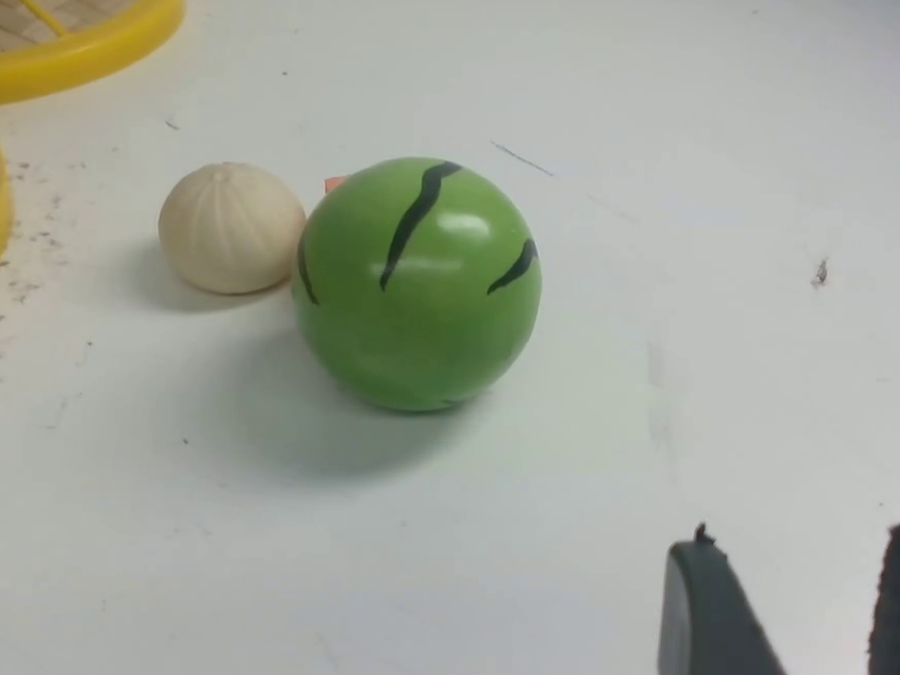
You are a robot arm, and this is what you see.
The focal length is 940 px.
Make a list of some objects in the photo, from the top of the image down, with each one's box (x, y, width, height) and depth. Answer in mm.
1. green watermelon ball: [292, 158, 249, 253]; 250 mm
2. beige toy bun: [158, 162, 148, 133]; 319 mm

